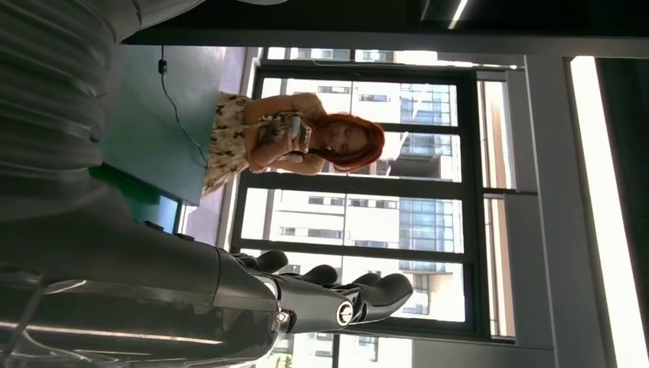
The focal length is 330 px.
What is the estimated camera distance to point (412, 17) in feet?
1.466

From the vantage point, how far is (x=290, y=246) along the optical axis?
2.982 metres

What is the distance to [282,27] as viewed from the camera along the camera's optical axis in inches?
18.25

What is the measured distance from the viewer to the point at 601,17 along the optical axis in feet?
1.366

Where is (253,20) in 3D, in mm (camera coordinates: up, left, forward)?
(241, 100, 471)

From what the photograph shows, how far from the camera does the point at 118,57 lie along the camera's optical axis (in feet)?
1.660

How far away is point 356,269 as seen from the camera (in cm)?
287.4

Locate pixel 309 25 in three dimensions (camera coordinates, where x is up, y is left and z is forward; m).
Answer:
(0.228, 0.019, 0.460)

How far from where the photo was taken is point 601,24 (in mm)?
415

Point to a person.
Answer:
(299, 138)

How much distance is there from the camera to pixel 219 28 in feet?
1.553
